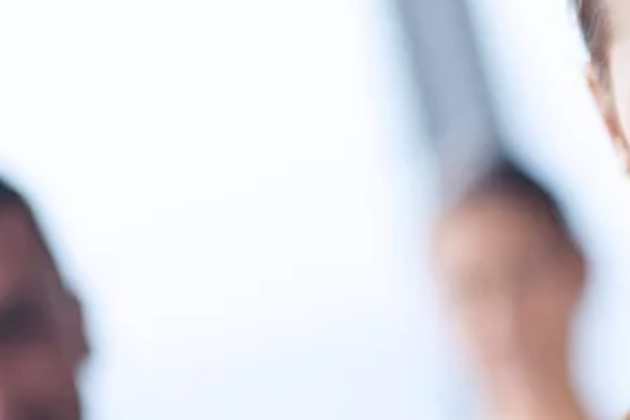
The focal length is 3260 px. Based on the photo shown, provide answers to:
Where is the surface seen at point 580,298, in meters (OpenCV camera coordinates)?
(0.31, 0.10, 3.77)

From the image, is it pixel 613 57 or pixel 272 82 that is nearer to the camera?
pixel 613 57

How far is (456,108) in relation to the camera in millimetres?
4398

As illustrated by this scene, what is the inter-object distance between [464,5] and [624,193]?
36 centimetres

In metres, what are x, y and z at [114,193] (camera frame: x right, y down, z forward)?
(-0.25, -0.02, 4.07)

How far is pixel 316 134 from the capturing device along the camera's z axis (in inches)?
166

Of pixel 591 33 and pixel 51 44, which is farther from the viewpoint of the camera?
pixel 51 44

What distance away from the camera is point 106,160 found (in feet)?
13.3

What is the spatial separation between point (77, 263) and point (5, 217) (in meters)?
0.63

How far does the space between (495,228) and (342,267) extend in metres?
0.57

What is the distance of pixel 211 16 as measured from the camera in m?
4.17

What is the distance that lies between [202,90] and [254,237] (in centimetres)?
20

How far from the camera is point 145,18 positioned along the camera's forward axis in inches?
162

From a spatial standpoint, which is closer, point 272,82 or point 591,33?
point 591,33

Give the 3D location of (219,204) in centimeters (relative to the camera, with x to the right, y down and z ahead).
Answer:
(-12, -1, 418)

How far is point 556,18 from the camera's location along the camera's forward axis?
4327 mm

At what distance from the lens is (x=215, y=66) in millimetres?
4176

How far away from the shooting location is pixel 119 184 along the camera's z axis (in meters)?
4.07

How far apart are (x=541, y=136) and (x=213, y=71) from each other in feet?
1.50

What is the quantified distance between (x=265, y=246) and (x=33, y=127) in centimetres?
36

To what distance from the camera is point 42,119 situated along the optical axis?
13.2 feet
